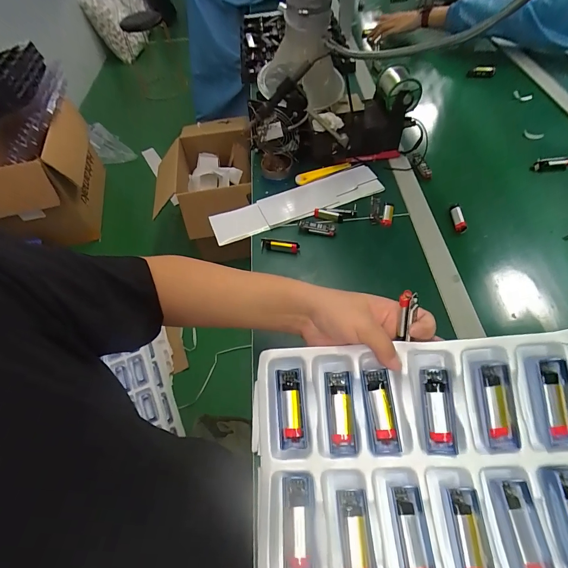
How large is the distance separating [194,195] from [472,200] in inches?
37.95

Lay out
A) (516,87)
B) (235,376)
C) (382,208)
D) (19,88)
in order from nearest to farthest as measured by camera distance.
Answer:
(382,208) < (516,87) < (235,376) < (19,88)

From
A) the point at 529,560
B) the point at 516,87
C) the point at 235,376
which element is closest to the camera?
the point at 529,560

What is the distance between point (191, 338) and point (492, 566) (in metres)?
1.198

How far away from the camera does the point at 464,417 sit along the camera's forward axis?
1.040 ft

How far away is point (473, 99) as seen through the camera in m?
1.014

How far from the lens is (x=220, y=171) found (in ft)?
4.699

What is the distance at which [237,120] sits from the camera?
59.82 inches

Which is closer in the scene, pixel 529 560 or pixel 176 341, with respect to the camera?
pixel 529 560

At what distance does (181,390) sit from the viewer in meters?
1.278

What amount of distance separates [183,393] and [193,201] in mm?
746

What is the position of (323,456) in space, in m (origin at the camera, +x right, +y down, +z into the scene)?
(0.040, 0.173, 0.332)

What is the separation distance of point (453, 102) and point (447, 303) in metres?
0.824

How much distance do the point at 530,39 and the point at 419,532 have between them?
124.5 centimetres

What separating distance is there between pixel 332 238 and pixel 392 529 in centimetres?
43.2

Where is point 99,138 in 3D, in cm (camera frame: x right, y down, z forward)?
(-132.6, -104.6, 238.7)

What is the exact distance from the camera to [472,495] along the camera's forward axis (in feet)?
1.020

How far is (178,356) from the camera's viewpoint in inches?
52.42

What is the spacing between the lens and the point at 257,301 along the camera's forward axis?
38.7 cm

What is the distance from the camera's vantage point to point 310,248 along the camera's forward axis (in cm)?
59.8

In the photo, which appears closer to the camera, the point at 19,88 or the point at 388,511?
the point at 388,511

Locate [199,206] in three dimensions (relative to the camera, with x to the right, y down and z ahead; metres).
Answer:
(-0.336, -0.306, 1.318)

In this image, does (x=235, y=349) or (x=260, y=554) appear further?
(x=235, y=349)
